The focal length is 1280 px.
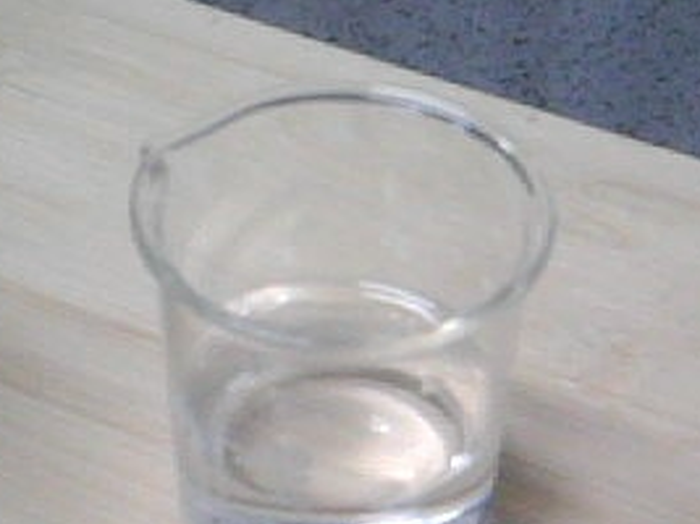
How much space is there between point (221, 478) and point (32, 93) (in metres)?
0.133

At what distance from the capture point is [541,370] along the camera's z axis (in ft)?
0.704

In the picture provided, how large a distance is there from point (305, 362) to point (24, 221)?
10.7cm

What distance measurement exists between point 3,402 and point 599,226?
0.113 m

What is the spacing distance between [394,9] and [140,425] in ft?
0.552

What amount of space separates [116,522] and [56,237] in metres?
0.069

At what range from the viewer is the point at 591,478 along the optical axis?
0.644 feet

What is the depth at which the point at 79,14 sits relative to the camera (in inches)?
11.63

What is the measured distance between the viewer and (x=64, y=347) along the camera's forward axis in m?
0.217

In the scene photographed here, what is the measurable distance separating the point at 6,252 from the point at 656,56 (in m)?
0.173

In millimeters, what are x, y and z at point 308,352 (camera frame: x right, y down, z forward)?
(-5, 11, 152)

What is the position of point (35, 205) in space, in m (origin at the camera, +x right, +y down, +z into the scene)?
(-0.059, -0.010, 0.246)

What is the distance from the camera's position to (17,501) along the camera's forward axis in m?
0.192

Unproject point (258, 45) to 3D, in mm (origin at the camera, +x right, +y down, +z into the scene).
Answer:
(-20, -48, 290)

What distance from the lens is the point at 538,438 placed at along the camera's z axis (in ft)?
0.665

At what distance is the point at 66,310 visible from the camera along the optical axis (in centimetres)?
22.4

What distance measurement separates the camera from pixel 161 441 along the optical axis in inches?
7.94

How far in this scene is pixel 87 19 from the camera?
294mm
